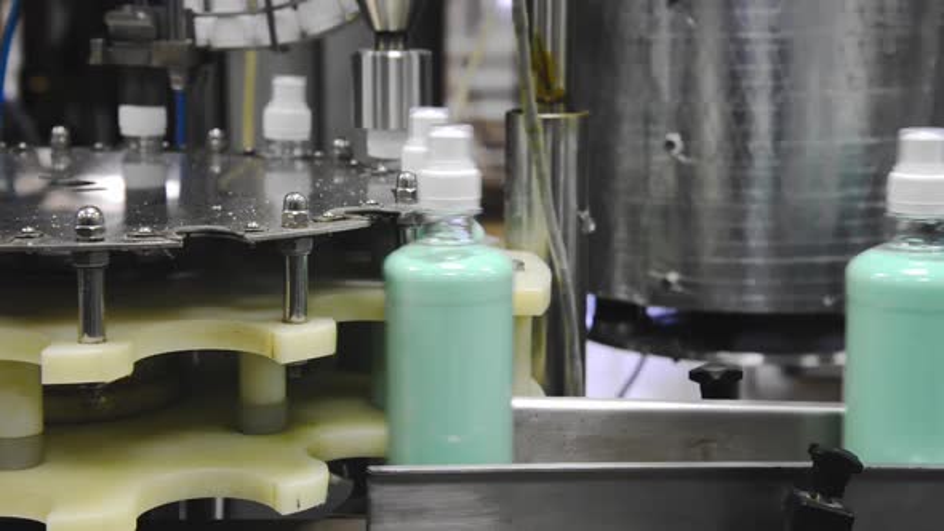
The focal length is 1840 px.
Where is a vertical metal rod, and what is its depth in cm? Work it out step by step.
Position in the image: (90, 275)
Edge pixels: (90, 207), (92, 343)
Apparent size = sqrt((92 - 90)**2 + (343 - 207)**2) = 136 px
Actual size ~ 7.1 cm
Distance = focal length * actual size / apparent size = 1840 * 7.1 / 136 = 96.1 cm
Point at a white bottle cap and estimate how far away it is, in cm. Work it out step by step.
Position in the image: (450, 171)
Edge pixels: (448, 211), (452, 125)
Apparent size = sqrt((452 - 448)**2 + (211 - 125)**2) = 86 px
Actual size ~ 4.6 cm
Distance = focal length * actual size / apparent size = 1840 * 4.6 / 86 = 98.4 cm
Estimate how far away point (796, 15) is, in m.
1.307
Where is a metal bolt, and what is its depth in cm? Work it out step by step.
Position in the image: (296, 280)
Edge pixels: (295, 322), (298, 239)
Apparent size = sqrt((298 - 295)**2 + (322 - 239)**2) = 83 px
Actual size ~ 4.6 cm
Distance = focal length * actual size / apparent size = 1840 * 4.6 / 83 = 102.0 cm
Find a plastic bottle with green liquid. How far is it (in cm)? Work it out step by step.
Position in the image: (448, 323)
Edge pixels: (448, 125), (448, 461)
Apparent size = 461 - 125 = 336 px
Actual size ~ 18.2 cm
Distance = focal length * actual size / apparent size = 1840 * 18.2 / 336 = 99.7 cm
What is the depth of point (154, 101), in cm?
146.5
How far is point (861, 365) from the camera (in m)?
1.029
